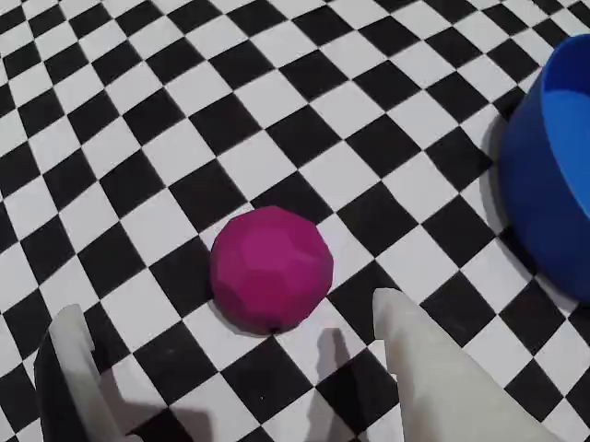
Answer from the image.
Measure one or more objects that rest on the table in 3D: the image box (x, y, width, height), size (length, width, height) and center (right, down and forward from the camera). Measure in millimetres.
magenta faceted ball: [211, 206, 123, 125]; [31, 31, 31]; [-6, 16, 140] mm

